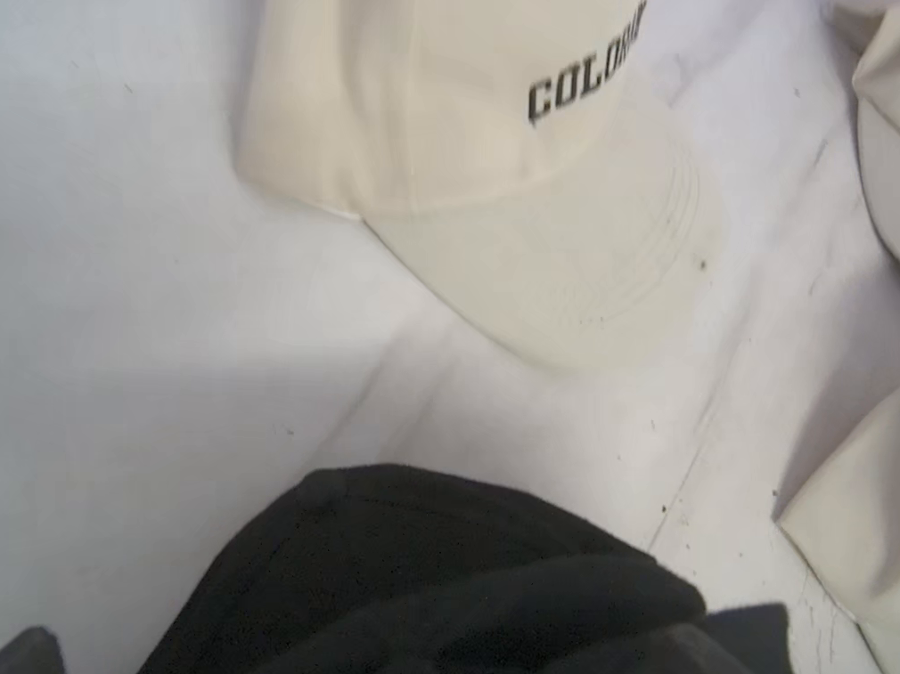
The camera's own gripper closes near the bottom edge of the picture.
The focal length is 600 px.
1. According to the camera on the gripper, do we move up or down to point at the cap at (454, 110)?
up
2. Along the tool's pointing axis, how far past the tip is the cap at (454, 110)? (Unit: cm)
roughly 17.3 centimeters
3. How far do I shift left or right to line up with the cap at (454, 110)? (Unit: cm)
right 3.3 centimeters
